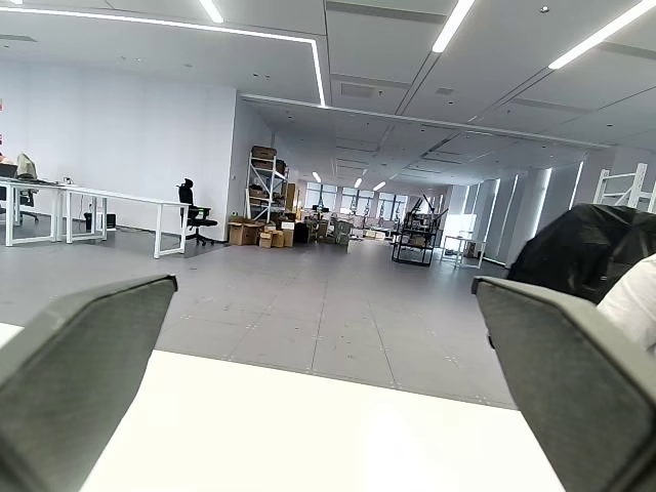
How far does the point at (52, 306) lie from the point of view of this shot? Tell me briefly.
I'd estimate 6.7 cm.
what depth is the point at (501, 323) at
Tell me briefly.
It's roughly 8.5 cm from the lens.
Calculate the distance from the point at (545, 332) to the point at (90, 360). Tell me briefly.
Roughly 9.9 cm in a straight line.
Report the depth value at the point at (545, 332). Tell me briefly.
Somewhere near 6.7 cm.
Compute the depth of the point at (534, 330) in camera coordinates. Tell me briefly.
That's 7.0 cm.
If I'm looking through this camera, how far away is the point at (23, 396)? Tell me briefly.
It's 5.4 cm away.
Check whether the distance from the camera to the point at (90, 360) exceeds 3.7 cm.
Yes.
